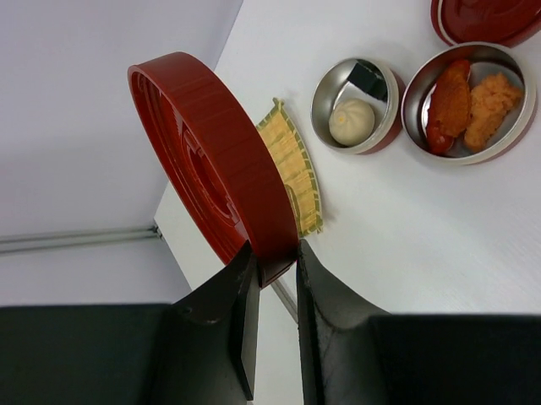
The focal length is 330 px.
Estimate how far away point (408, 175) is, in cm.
40.0
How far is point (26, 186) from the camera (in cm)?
63.1
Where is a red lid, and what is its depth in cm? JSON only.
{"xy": [213, 153], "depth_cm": 10.4}
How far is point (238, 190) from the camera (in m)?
0.107
